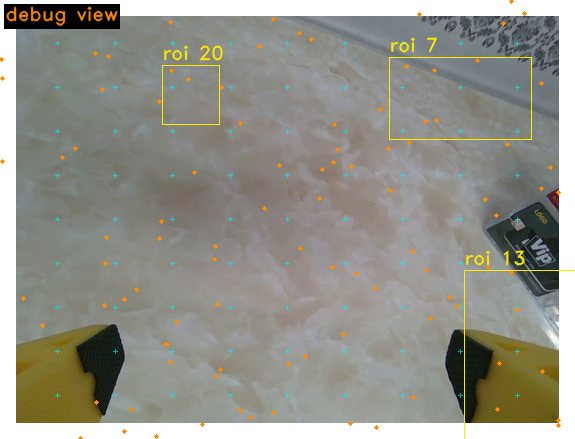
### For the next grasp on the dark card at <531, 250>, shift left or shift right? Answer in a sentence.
I'd say right.

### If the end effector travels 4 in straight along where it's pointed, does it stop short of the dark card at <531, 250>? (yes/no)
yes

